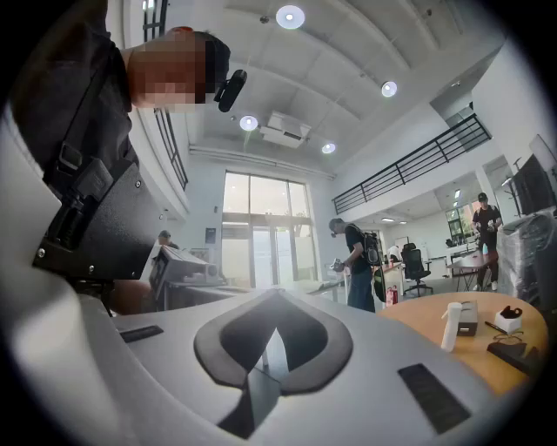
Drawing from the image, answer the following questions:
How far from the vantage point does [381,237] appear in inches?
358.57

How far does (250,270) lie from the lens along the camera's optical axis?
5415 millimetres

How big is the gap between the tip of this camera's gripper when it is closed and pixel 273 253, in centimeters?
615.2

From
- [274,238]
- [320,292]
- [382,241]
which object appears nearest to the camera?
[320,292]

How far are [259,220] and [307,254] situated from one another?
311.7cm

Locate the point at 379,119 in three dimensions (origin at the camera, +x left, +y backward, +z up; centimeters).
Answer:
(-505.1, -447.6, 501.4)

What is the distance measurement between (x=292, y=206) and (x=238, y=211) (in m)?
3.015

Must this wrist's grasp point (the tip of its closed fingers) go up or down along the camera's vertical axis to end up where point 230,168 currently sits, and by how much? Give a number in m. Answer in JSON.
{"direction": "up", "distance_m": 2.691}

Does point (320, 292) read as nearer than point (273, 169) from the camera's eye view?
Yes

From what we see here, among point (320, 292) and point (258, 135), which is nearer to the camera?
point (320, 292)

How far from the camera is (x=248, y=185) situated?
6.432 meters

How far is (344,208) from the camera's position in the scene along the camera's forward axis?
282.86 inches

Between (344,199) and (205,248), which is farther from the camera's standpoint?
(344,199)

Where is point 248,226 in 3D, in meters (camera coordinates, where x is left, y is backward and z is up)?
(1.311, -5.927, -0.197)

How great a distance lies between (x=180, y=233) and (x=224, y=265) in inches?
85.47

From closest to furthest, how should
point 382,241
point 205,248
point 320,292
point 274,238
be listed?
point 320,292
point 205,248
point 274,238
point 382,241

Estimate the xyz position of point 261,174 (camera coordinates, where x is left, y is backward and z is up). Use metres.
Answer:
(0.841, -6.840, 2.547)

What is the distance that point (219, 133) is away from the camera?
5513 millimetres

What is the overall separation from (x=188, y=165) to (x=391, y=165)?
9213 millimetres

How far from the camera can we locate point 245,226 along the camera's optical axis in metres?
5.871

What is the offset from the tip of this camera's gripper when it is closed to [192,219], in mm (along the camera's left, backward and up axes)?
(3335, -4586, 159)

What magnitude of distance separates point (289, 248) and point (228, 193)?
13.046 feet

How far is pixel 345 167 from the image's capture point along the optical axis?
7112 millimetres

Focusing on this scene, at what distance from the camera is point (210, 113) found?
14.589ft

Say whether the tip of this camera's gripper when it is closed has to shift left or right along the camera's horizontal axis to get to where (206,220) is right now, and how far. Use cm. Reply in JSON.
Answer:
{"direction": "left", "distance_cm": 282.0}

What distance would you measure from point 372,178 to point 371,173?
0.916 ft

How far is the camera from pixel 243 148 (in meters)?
6.025
